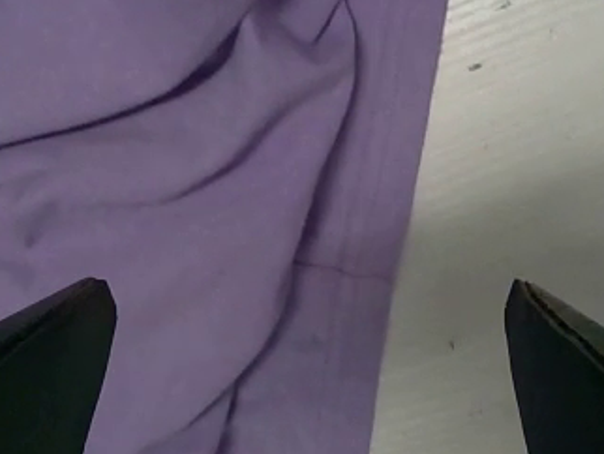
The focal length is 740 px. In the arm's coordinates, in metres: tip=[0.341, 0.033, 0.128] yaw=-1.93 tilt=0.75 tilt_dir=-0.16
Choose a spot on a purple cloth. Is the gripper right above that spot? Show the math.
Purple cloth: pixel (141, 66)
Going straight down, the gripper lands at: (382, 215)
Error right in the image ≈ -0.084 m
Error up in the image ≈ 0.052 m
Image right, in the arm's axes = (cos(yaw), sin(yaw)) = (cos(-1.93), sin(-1.93)) = (-0.352, -0.936)
Image up, in the arm's axes = (-sin(yaw), cos(yaw)) = (0.936, -0.352)
Move = error right * image right + error up * image up = -0.084 * (-0.352, -0.936) + 0.052 * (0.936, -0.352) = (0.078, 0.060) m
New position = tip + move = (0.341, 0.033) + (0.078, 0.060) = (0.419, 0.093) m
Length of the move = sqrt(0.078^2 + 0.060^2) = 0.098 m
Lined up (within 0.02 m)? 0.098 >= 0.02, so no
